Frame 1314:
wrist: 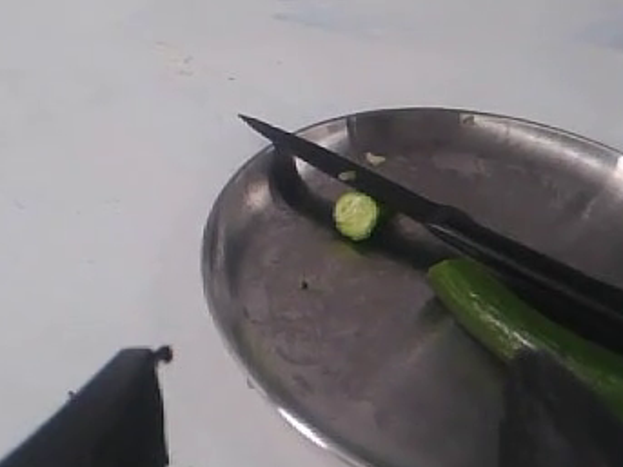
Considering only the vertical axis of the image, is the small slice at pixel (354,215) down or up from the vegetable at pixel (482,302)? up
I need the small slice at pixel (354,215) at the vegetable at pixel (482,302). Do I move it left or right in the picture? right
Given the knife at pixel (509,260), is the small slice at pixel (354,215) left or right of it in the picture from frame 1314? left
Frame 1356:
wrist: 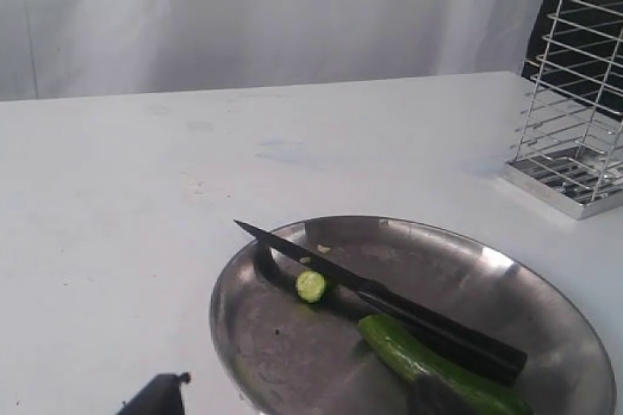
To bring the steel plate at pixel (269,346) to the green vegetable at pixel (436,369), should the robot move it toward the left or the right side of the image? right
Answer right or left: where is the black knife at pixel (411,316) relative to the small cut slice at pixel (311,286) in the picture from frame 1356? right
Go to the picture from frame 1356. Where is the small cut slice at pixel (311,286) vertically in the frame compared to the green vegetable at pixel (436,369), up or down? up
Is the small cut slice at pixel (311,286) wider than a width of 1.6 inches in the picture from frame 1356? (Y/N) N
